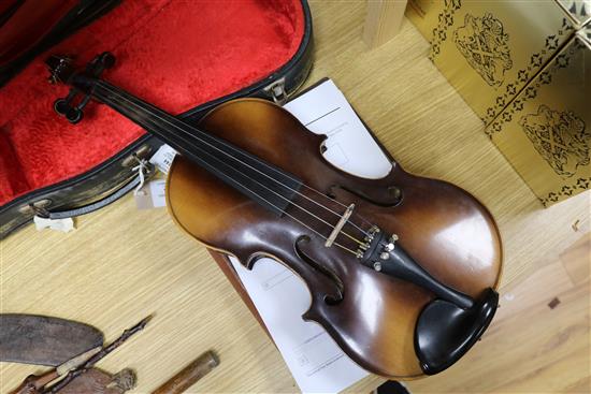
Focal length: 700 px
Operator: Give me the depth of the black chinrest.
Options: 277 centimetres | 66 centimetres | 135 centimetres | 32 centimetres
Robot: 66 centimetres
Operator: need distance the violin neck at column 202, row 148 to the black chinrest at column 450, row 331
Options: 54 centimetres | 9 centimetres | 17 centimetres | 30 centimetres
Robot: 30 centimetres
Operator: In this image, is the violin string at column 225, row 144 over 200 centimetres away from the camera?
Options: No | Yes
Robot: No
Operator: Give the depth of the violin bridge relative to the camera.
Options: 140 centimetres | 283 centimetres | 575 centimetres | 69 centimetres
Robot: 69 centimetres
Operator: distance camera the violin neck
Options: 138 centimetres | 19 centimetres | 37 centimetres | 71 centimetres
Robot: 71 centimetres
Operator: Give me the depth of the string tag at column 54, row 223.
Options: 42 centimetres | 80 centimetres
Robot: 80 centimetres
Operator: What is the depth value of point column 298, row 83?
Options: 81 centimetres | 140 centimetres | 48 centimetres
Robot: 81 centimetres
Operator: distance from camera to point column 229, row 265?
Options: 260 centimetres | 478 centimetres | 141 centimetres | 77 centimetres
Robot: 77 centimetres
